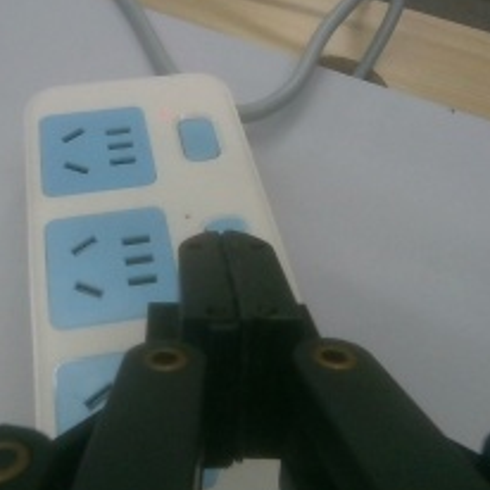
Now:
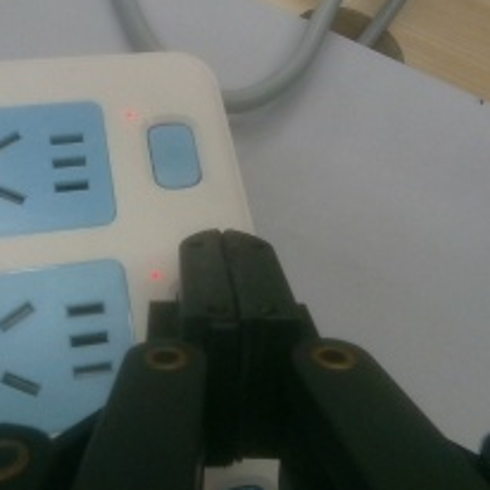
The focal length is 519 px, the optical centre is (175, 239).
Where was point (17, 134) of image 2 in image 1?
[82, 129]
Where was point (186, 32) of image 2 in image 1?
[206, 73]
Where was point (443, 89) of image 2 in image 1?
[419, 102]
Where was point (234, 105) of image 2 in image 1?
[246, 115]
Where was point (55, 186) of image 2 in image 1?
[111, 161]
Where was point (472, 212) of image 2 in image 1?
[453, 191]
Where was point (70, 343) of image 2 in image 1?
[125, 263]
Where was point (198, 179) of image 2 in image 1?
[218, 154]
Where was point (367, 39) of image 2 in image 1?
[356, 76]
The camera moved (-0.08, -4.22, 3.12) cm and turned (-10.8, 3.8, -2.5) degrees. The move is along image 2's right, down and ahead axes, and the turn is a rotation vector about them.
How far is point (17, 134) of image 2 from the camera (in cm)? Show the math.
Match in image 1: (82, 129)
Lens distortion: small
With the camera's turn undone = (82, 129) rotated by (10.8, -3.8, 2.5) degrees = (46, 14)
Parallax in y = 14 - 134 = -120 px
Pixels from centre = 14 - 239 = -225 px
Depth = (focal length * move down - pixels from centre * move ahead) / parallax = (519 * (-4.22) - (-225) * 3.12) / (-120) = (-2190.18 - (-702)) / (-120) = -1488.18 / (-120) = 12.4 cm
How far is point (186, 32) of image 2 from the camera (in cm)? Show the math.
Match in image 1: (206, 73)
Lens distortion: small
With the camera's turn undone = (206, 73) rotated by (10.8, -3.8, 2.5) degrees = (183, -42)
Parallax in y = -42 - 32 = -74 px
Pixels from centre = -42 - 239 = -281 px
Depth = (focal length * move down - pixels from centre * move ahead) / parallax = (519 * (-4.22) - (-281) * 3.12) / (-74) = (-2190.18 - (-876.72)) / (-74) = -1313.46 / (-74) = 17.7 cm
